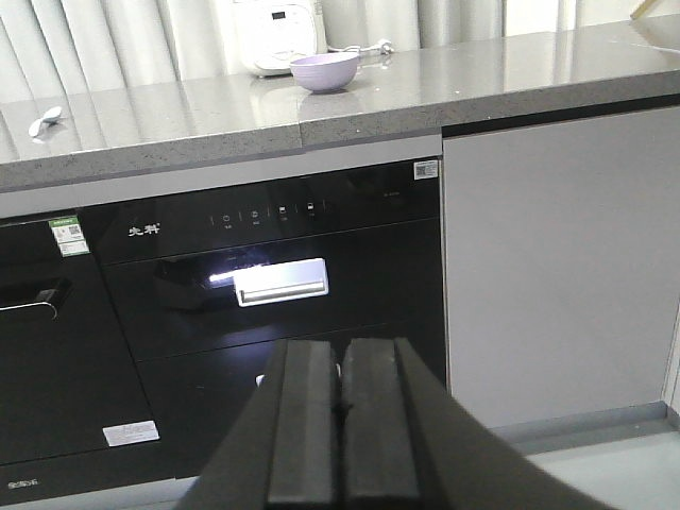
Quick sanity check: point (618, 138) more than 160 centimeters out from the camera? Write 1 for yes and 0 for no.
0
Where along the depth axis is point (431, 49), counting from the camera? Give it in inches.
53
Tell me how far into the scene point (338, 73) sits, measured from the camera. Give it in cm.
96
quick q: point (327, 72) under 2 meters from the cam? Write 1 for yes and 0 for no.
1
